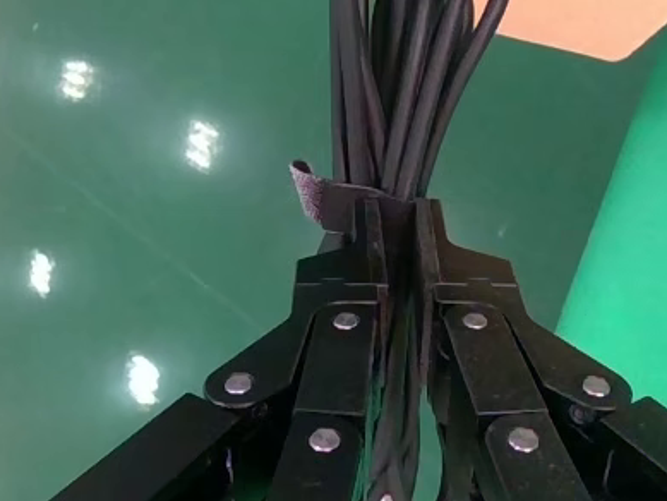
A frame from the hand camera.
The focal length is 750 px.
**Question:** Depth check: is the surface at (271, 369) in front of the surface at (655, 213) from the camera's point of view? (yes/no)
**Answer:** Yes.

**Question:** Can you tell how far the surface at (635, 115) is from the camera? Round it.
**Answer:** It's 16 inches away.

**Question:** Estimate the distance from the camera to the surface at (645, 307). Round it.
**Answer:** Maybe 16 inches.

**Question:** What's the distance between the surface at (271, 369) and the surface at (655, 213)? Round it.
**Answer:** Straight line: 14 inches.

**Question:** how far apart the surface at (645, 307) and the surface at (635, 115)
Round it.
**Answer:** 4 inches or so.

